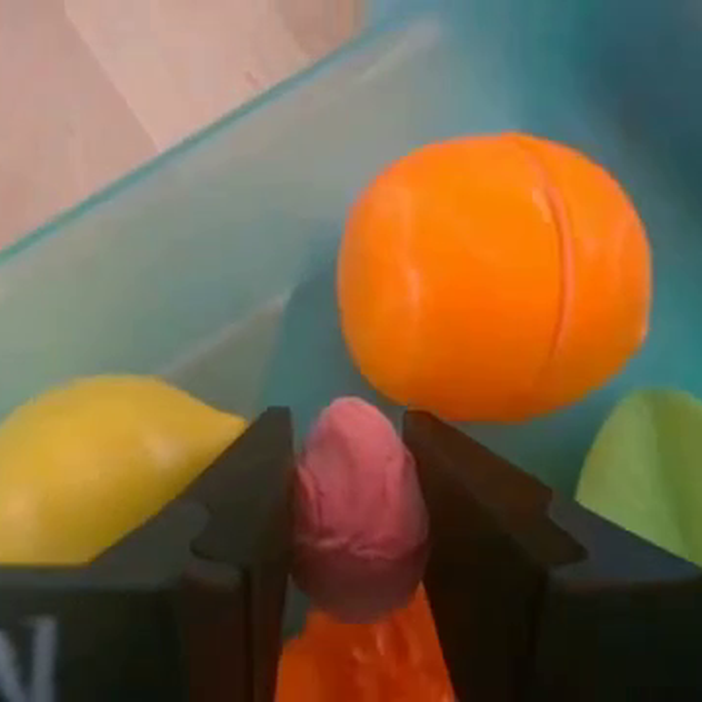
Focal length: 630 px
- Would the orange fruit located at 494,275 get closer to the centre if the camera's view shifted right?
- yes
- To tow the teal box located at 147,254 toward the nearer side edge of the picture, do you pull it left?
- yes
